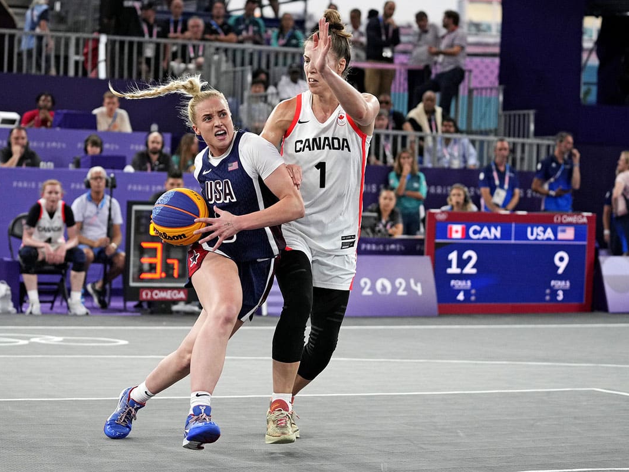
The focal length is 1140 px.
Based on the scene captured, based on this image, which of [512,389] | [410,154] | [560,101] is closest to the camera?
[512,389]

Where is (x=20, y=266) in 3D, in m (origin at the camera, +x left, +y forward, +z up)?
(3.37, 13.08, -0.35)

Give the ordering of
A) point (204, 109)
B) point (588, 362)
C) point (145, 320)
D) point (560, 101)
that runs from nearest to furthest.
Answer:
point (204, 109) → point (588, 362) → point (145, 320) → point (560, 101)

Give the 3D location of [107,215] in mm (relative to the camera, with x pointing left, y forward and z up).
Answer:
(2580, 14215, 261)

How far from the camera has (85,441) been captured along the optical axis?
575cm

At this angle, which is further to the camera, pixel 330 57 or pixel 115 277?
pixel 115 277

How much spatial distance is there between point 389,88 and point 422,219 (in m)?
4.22

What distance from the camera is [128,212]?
13.1m

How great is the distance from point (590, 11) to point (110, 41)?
31.9 ft

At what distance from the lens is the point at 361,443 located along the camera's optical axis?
5.93m

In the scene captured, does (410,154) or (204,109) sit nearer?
(204,109)

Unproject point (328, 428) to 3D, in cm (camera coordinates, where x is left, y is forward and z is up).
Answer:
(-8, 640, -108)

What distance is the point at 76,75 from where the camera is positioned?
18999 millimetres

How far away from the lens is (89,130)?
1601cm

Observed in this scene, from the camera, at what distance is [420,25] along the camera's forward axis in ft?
66.8

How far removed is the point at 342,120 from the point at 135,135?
10553 millimetres

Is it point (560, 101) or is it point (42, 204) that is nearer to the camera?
point (42, 204)

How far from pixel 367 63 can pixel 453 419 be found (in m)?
13.8

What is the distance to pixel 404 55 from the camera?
2683 centimetres

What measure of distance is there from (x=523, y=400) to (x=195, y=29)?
1224cm

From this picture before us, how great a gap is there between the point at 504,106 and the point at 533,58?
1.15 m

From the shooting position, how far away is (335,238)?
6.17 m

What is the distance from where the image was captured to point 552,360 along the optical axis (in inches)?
411
